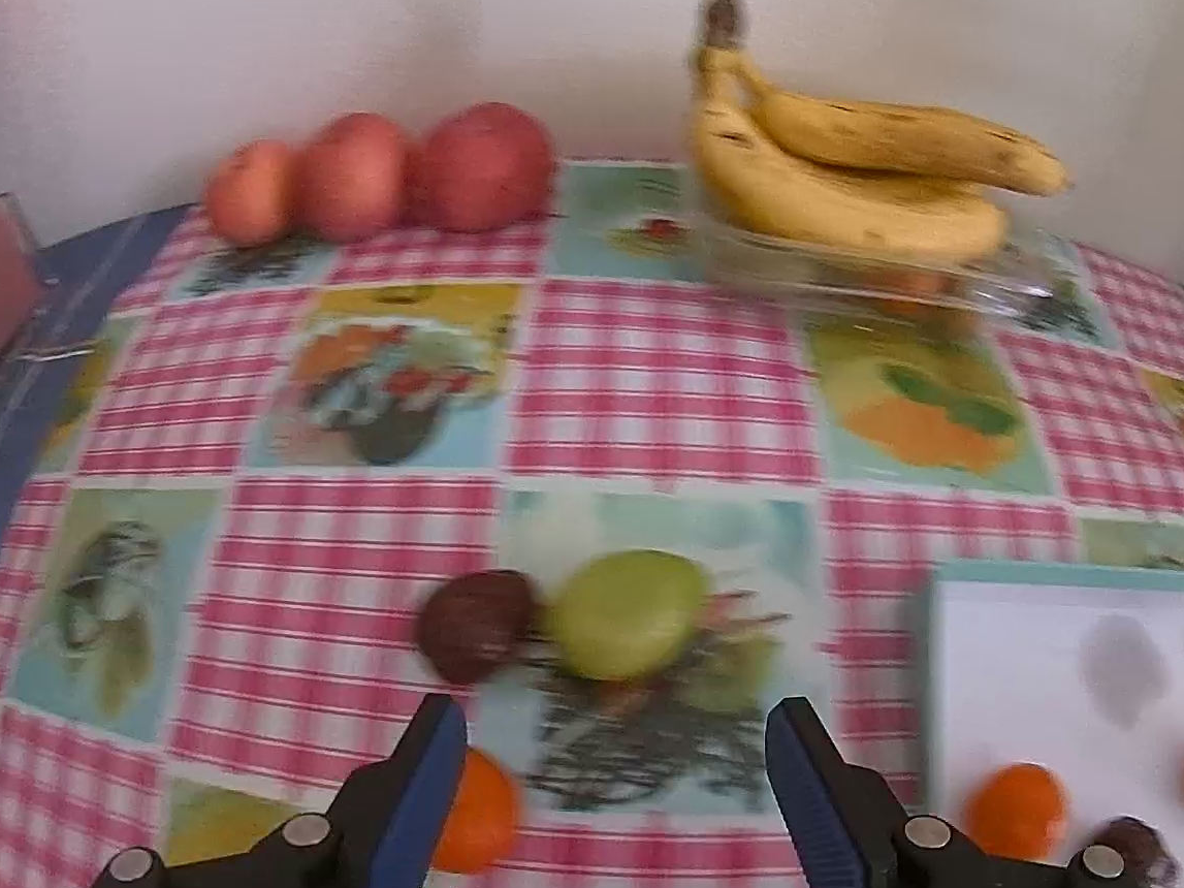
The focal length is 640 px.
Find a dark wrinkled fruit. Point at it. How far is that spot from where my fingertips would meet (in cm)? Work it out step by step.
Where the fingertips would meet: pixel (607, 704), depth ≈ 13.1 cm
Dark wrinkled fruit: pixel (475, 625), depth ≈ 17.8 cm
Forward = object depth − fingertip depth = 17.8 − 13.1 = 4.7 cm
Right of the fingertips ≈ -3.8 cm
Down from the fingertips ≈ -1.0 cm
Straight-line distance = √(forward² + right² + down²) = √(4.7² + (-3.8)² + (-1.0)²) = 6.1 cm
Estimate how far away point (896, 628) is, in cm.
20.0
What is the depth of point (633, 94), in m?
0.299
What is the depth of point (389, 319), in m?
0.263
